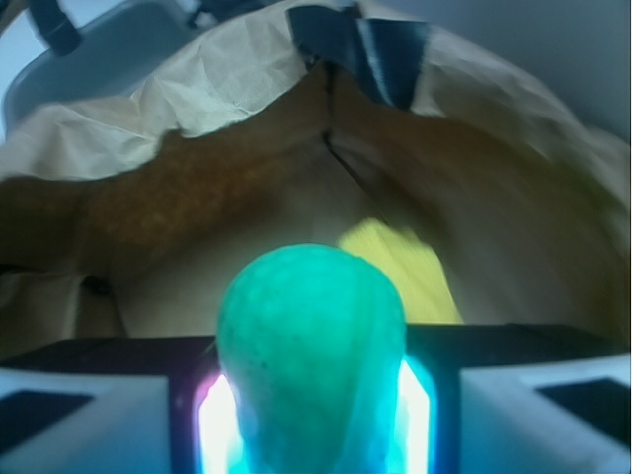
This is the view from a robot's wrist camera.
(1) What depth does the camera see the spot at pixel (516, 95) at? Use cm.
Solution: About 7.9 cm.
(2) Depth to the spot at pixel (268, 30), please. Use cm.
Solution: The spot at pixel (268, 30) sits about 7.6 cm away.
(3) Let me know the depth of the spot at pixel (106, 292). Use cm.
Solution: 16.8 cm, roughly.
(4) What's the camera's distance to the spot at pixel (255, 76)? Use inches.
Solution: Roughly 3.2 in from the viewpoint.
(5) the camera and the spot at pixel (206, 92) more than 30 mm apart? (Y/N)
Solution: Y
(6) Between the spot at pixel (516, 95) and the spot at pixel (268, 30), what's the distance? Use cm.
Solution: approx 6.5 cm
